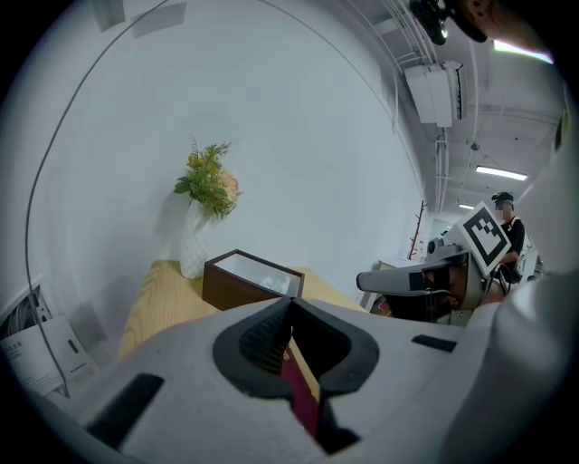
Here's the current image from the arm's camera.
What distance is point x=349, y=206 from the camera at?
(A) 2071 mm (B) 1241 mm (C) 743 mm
C
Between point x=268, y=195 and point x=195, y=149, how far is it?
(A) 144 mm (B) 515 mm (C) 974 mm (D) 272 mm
D
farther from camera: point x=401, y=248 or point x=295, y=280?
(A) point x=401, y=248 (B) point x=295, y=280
A
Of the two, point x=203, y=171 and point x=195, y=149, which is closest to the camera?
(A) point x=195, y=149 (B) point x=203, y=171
B
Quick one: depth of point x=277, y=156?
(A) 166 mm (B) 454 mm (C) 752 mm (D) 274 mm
B
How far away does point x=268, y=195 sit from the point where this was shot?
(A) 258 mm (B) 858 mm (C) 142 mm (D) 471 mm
D
